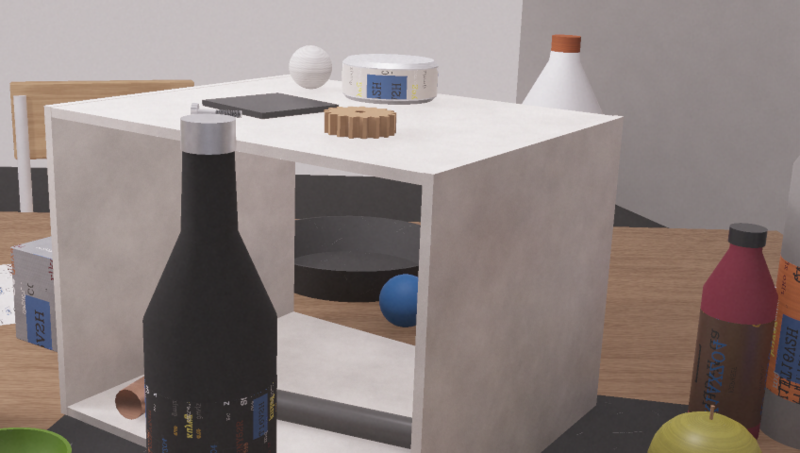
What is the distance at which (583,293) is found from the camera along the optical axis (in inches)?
33.71

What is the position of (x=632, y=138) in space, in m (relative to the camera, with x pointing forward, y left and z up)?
(4.849, -1.098, 0.416)

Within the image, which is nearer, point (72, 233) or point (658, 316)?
point (72, 233)

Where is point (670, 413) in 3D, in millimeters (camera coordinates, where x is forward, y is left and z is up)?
(919, -242, -168)

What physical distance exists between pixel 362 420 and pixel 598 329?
0.751ft

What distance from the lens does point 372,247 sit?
135.3 centimetres

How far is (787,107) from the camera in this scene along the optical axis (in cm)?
388.0

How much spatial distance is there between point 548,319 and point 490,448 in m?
0.11

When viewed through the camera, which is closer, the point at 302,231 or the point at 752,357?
the point at 752,357

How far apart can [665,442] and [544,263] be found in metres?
0.16

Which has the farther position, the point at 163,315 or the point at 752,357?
the point at 752,357

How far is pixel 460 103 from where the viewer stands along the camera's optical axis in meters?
0.90

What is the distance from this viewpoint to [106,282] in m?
0.88

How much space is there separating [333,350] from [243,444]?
43.5 centimetres

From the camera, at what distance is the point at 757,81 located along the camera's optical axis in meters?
4.03

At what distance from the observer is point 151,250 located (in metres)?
0.92

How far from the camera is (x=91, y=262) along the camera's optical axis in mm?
866
